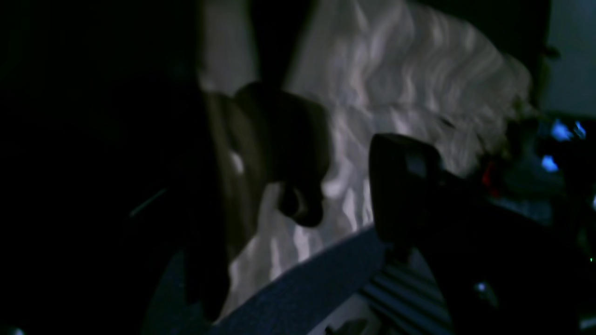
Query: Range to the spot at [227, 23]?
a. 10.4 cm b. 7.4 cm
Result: a
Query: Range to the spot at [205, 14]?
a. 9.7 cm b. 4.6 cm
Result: a
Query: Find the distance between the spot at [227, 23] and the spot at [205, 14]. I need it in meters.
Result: 0.010 m
